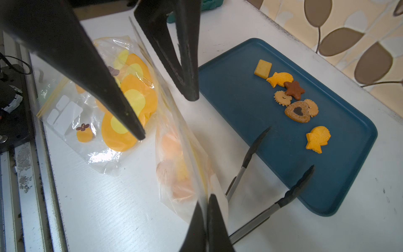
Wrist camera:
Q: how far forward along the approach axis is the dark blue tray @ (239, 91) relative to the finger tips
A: Approx. 280 millimetres.
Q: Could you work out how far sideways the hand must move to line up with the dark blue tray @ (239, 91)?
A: Probably 83 millimetres right.
